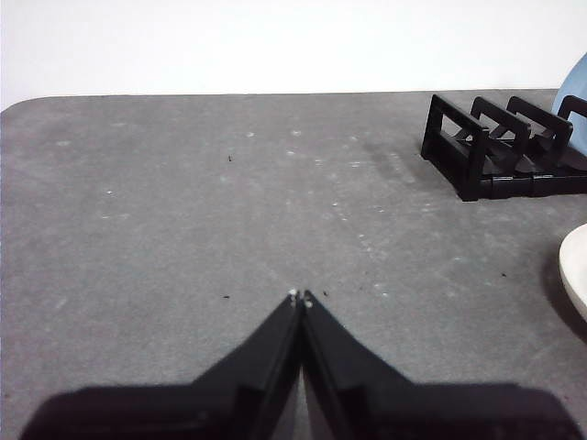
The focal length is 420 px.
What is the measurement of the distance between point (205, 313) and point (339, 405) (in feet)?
0.762

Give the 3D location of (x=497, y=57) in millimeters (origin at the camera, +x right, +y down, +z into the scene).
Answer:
(373, -309, 792)

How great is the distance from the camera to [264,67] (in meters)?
0.740

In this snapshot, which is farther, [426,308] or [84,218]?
[84,218]

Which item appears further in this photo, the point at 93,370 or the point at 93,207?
the point at 93,207

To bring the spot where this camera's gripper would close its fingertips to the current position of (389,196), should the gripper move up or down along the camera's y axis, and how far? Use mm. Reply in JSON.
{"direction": "up", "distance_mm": 52}

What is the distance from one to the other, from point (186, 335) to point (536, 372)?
221 mm

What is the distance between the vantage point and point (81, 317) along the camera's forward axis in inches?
11.20

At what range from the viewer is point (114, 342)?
26.8 cm

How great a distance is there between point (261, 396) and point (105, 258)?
30.5cm

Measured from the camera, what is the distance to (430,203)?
1.425 feet

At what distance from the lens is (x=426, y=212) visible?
1.369 ft

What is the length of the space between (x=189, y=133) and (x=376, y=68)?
1.266 ft

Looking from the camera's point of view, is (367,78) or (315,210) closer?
(315,210)

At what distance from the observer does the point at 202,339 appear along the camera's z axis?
0.890 feet

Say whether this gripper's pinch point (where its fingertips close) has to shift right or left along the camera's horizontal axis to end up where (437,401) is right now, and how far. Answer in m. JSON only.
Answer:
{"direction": "right", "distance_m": 0.018}

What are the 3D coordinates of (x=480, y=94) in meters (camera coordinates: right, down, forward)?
(0.339, -0.237, 0.790)

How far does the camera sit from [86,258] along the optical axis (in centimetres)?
33.9

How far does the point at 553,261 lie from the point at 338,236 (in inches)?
7.12

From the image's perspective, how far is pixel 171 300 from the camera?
30.1 cm

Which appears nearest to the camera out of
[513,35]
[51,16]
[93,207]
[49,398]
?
[49,398]

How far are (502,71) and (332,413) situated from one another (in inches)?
34.90

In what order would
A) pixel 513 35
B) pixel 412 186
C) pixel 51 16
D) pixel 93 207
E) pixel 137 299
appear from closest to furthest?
pixel 137 299
pixel 93 207
pixel 412 186
pixel 51 16
pixel 513 35

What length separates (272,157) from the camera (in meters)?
0.523

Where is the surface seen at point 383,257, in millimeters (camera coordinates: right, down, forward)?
(71, 31, 353)

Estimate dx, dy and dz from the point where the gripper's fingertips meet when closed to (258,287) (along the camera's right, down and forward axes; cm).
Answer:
(-3.2, 2.4, 18.3)

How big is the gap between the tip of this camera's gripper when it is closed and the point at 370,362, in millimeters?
49
